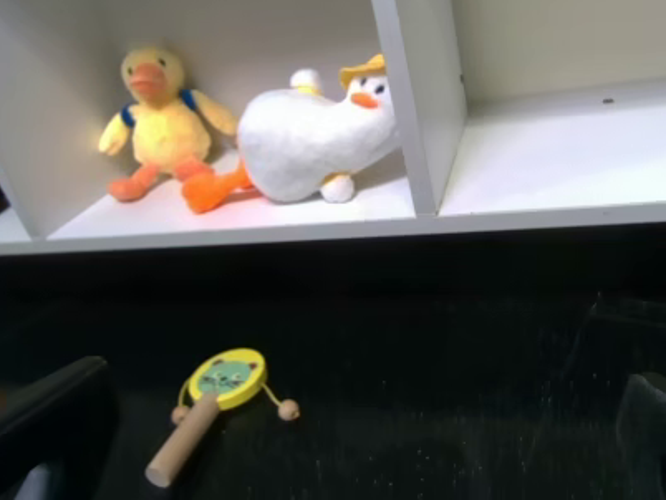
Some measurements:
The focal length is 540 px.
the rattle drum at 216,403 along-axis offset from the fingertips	6.2 inches.
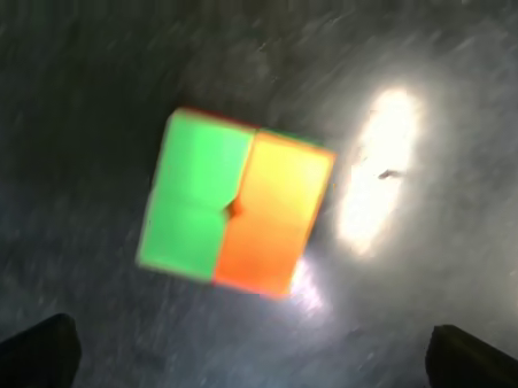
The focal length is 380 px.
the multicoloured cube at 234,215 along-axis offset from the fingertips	1.6 inches.
